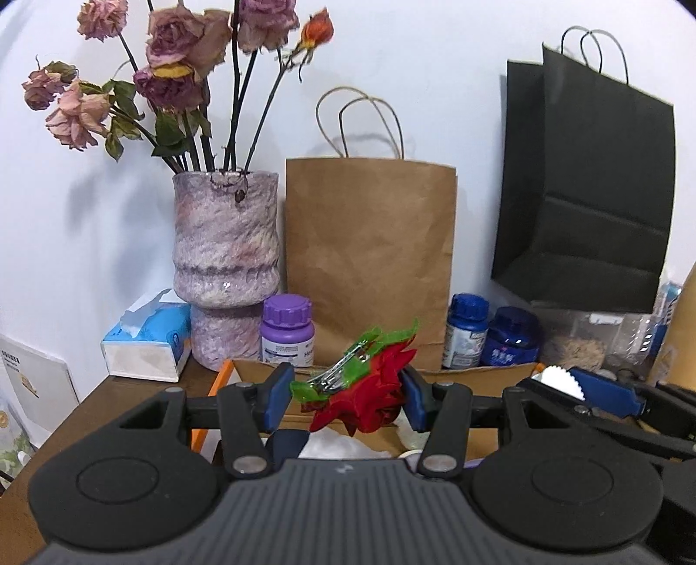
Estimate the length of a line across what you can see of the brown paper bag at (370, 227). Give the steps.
Real span: about 20.1 cm
Opposite edges: (285, 224), (453, 231)
Apparent span = sqrt((453 - 285)^2 + (231 - 224)^2) = 168 px
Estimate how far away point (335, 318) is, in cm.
39.5
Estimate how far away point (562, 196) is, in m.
0.298
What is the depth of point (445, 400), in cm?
9.2
